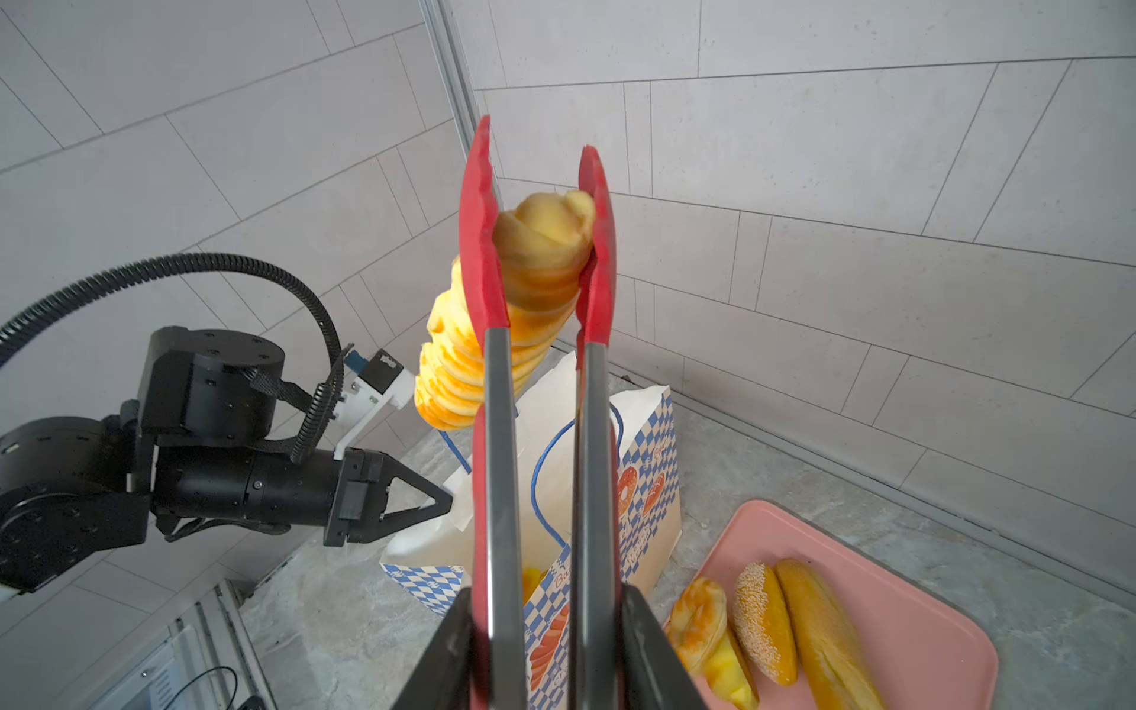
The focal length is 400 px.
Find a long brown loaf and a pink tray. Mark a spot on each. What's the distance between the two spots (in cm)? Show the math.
Long brown loaf: at (830, 652), depth ≈ 40.6 cm
Pink tray: at (932, 659), depth ≈ 42.4 cm
Gap across the image ≈ 12.4 cm
Depth gap = 42.4 - 40.6 = 1.8 cm
Straight-line distance = sqrt(gap across the image^2 + depth gap^2) = sqrt(12.4^2 + 1.8^2) = 12.5 cm
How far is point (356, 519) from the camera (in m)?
0.301
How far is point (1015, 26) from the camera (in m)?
0.286
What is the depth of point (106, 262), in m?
0.456
